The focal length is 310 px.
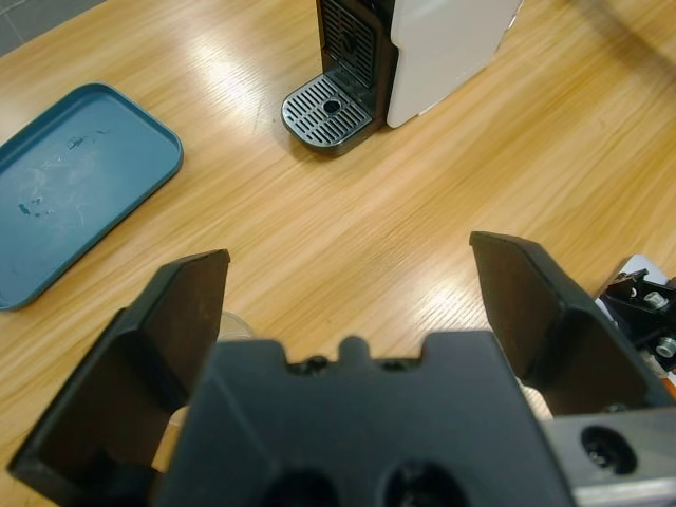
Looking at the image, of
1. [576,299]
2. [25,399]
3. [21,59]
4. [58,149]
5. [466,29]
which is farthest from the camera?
[21,59]

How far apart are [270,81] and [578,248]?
39.0 centimetres

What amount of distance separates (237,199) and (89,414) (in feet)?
0.946

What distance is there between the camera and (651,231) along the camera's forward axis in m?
0.332

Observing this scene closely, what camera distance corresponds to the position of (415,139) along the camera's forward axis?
35.6 centimetres

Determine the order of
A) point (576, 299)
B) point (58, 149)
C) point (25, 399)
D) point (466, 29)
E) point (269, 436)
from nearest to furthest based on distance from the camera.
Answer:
1. point (269, 436)
2. point (576, 299)
3. point (25, 399)
4. point (466, 29)
5. point (58, 149)

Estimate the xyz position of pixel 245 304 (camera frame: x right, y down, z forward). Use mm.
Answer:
(-93, 29, 292)

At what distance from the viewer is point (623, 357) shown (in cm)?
6.5

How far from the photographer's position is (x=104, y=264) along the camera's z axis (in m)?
0.298

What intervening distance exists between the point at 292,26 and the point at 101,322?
410 mm

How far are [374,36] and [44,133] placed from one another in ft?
1.201

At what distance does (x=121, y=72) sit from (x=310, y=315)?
37.3 centimetres

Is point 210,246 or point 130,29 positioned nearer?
point 210,246

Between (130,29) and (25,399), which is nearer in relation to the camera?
(25,399)

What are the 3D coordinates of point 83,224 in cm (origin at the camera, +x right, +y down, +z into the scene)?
(-25.9, -4.9, 30.7)

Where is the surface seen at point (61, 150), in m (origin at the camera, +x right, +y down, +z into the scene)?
(-0.306, -0.133, 0.331)

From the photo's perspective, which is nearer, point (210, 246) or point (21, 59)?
point (210, 246)

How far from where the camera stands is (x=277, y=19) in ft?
1.325

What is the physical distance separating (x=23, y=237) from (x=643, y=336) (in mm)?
582

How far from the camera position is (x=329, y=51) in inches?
12.21

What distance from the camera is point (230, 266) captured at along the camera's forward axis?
0.995 feet

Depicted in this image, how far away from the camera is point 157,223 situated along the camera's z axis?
31.3 cm

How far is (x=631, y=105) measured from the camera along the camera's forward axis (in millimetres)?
387
